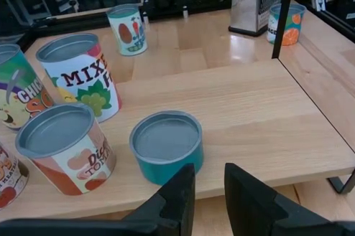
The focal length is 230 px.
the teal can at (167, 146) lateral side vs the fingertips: Left.
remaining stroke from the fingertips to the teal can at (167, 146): 0.091 meters.
